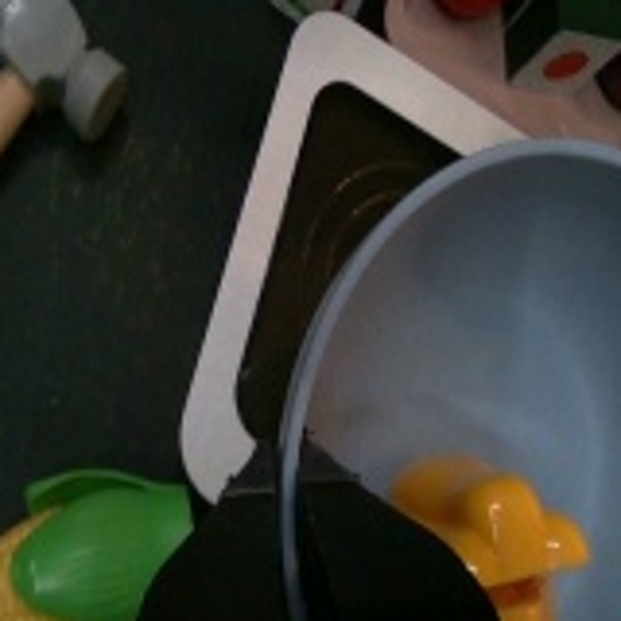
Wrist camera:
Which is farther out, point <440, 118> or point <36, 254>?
point <440, 118>
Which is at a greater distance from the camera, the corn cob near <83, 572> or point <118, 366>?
point <118, 366>
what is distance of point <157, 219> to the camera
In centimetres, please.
~25.4 cm
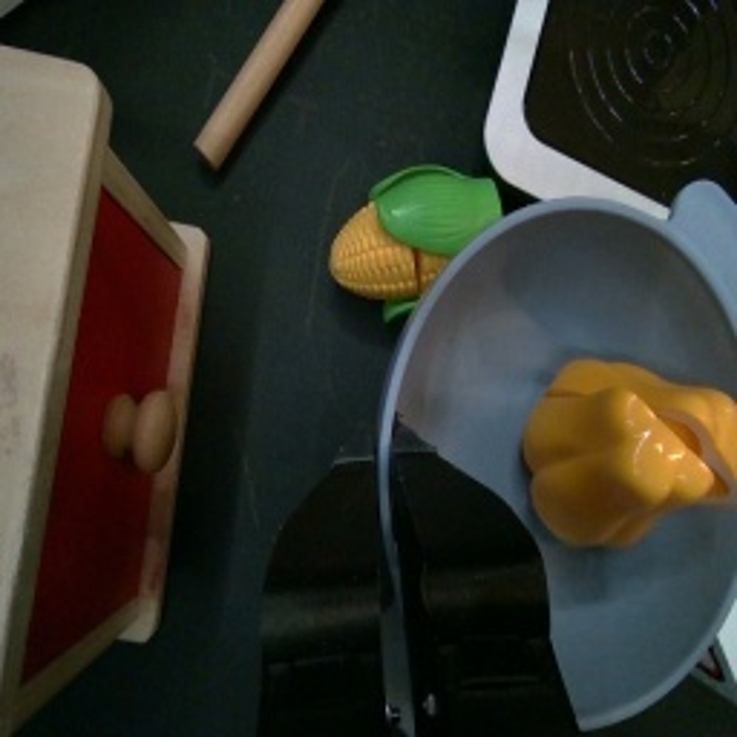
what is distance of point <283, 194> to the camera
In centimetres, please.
~23.2 cm
